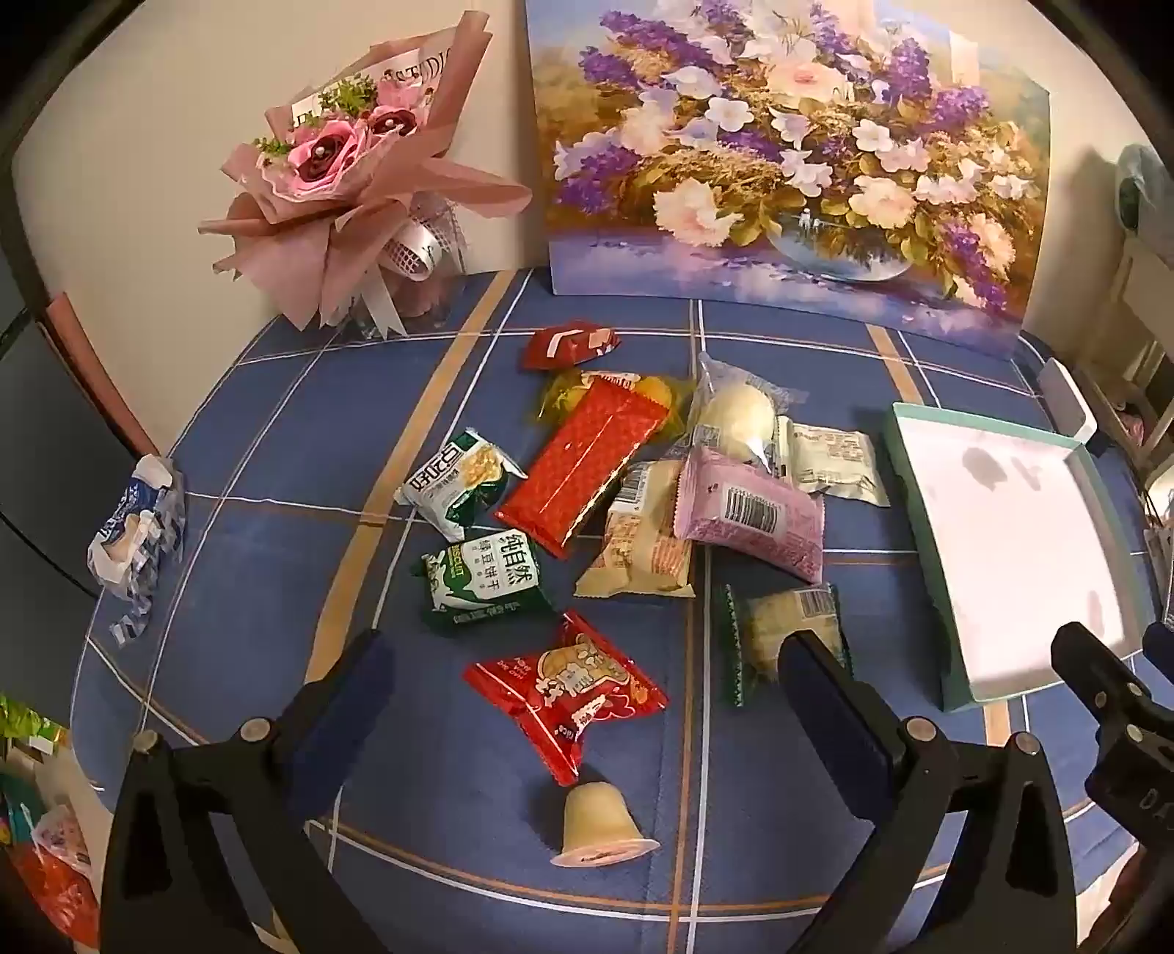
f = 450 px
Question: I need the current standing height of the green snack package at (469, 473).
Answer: roughly 3 cm

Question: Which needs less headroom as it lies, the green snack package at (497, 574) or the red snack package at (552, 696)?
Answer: the green snack package

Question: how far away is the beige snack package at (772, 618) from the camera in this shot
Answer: roughly 22 cm

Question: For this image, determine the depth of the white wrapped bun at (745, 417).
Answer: roughly 28 cm

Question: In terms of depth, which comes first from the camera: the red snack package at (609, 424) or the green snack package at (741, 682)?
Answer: the green snack package

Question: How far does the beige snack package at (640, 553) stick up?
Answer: roughly 4 cm

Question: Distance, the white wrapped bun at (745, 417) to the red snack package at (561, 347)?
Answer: roughly 15 cm

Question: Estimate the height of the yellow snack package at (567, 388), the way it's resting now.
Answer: roughly 4 cm

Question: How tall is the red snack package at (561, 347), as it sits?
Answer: roughly 4 cm

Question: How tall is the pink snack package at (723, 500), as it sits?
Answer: roughly 5 cm

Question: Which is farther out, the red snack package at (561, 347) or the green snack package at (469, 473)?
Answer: the red snack package

